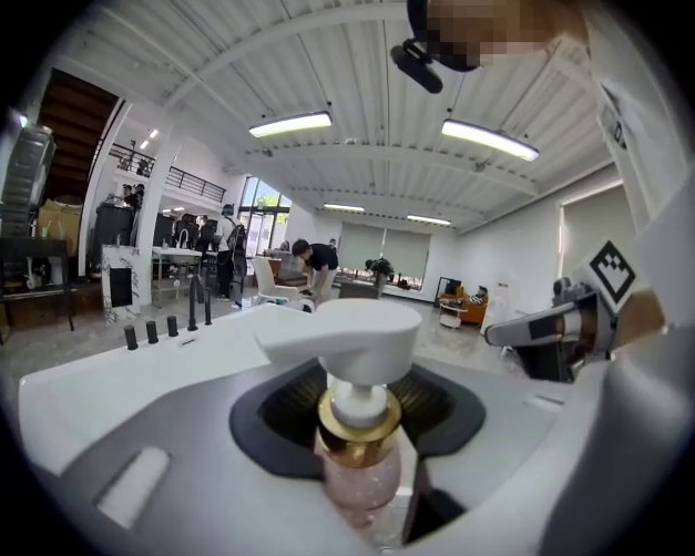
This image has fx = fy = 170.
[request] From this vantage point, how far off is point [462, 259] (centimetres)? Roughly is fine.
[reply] About 453cm from the camera.
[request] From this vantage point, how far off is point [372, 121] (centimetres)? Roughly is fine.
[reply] About 165cm from the camera.
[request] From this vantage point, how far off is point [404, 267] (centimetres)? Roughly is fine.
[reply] About 479cm from the camera.
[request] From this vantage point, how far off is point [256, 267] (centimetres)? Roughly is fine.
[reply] About 146cm from the camera.
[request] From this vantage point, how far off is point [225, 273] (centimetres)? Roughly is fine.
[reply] About 245cm from the camera.
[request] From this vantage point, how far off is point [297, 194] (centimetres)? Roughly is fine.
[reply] About 443cm from the camera.
